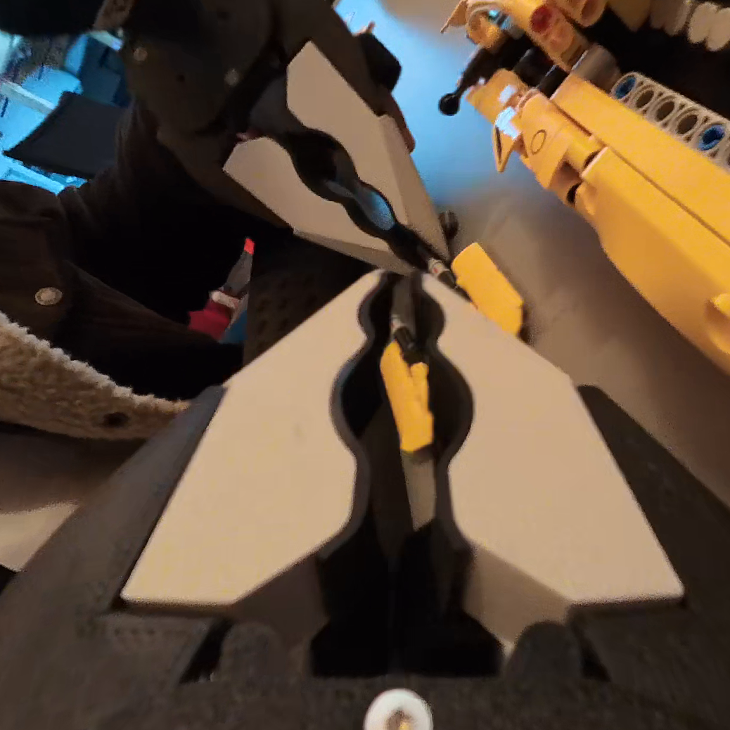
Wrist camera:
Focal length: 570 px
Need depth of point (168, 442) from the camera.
88mm

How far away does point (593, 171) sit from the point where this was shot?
114mm

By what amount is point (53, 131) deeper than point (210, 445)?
1119mm

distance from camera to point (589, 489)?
75mm

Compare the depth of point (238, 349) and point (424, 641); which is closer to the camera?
point (424, 641)

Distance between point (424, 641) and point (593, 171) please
137mm

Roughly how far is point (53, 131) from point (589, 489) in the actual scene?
1406mm

